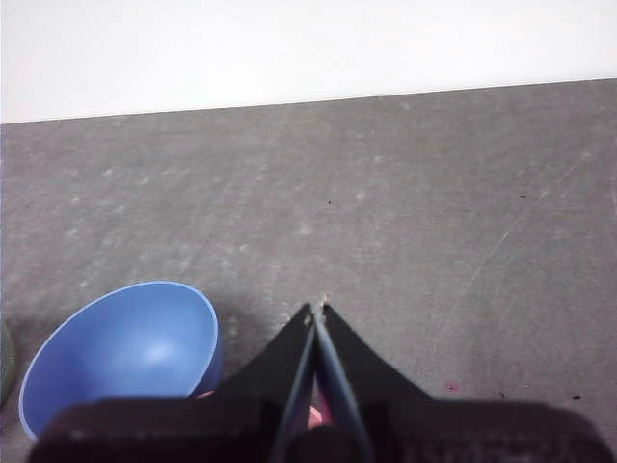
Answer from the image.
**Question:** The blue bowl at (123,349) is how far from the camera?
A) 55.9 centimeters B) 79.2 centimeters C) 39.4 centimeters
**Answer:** C

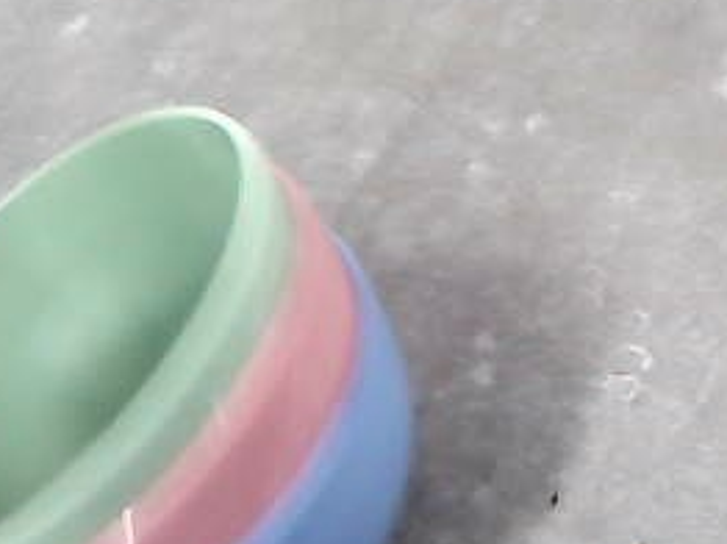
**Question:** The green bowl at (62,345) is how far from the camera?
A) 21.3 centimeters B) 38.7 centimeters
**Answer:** B

